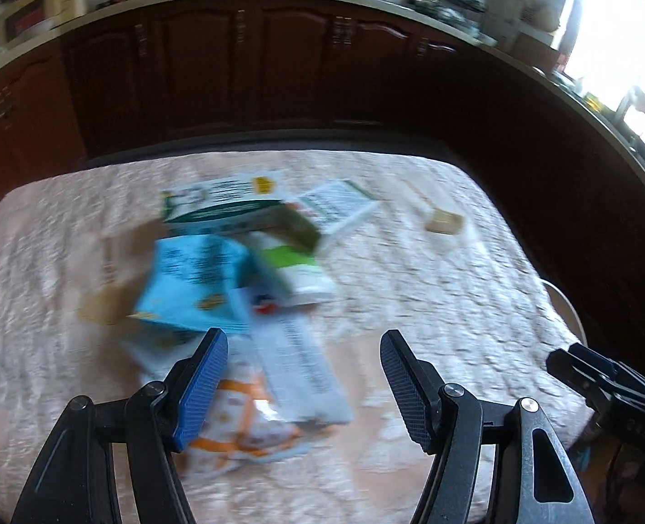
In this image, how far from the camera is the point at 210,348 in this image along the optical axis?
3.70 inches

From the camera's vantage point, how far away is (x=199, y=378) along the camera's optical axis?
78mm

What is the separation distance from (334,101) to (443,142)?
2.540 ft

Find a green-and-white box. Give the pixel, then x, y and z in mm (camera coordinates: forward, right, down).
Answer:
(235, 202), at (236, -76, -53)

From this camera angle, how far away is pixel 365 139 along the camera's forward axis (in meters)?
1.420

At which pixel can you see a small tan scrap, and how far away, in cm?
(444, 221), 33.0 cm

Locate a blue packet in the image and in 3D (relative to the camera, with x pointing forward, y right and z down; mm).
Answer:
(192, 284), at (181, -91, 15)

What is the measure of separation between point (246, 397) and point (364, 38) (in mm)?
1335

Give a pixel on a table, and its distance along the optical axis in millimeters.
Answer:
(467, 316), 253 millimeters

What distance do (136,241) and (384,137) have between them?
147.8 centimetres

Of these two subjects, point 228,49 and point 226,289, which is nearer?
point 226,289

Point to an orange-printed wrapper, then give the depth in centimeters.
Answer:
[244, 434], 13.2 centimeters

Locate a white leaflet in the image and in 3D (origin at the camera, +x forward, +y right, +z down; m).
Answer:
[303, 370], at (0.183, -0.012, 0.075)

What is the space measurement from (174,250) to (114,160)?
123.6cm

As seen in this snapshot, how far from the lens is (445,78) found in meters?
1.178

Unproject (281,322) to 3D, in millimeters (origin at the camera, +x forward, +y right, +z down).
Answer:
(201, -30, 44)

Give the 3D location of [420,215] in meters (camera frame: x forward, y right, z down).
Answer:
(0.328, 0.121, -0.058)

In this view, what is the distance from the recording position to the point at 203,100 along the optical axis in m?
0.964

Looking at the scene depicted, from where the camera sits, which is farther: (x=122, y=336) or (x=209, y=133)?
(x=209, y=133)

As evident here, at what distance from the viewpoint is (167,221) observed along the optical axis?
0.215 metres

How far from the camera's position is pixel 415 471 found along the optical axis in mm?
155

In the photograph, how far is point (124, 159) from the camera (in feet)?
3.272

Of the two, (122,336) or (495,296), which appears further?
(495,296)
